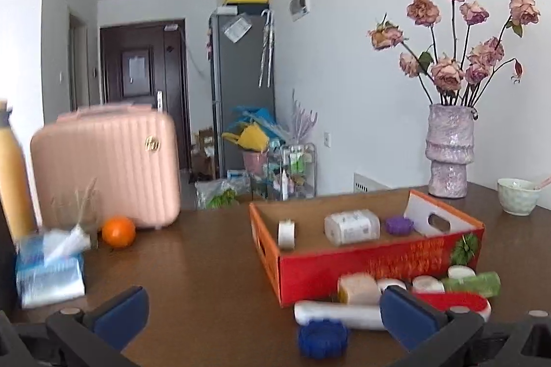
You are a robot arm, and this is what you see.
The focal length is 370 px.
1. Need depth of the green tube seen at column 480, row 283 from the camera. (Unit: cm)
Maybe 40.2 centimeters.
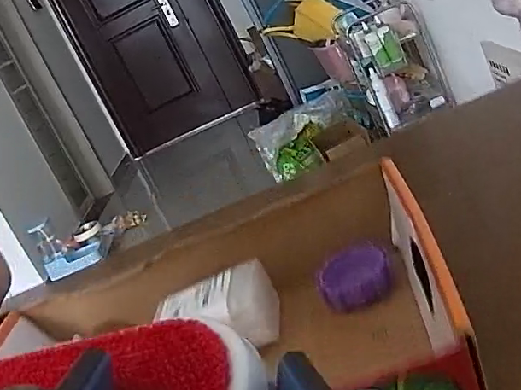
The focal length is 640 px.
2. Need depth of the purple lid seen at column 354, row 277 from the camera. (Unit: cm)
Maybe 40.5 centimeters.
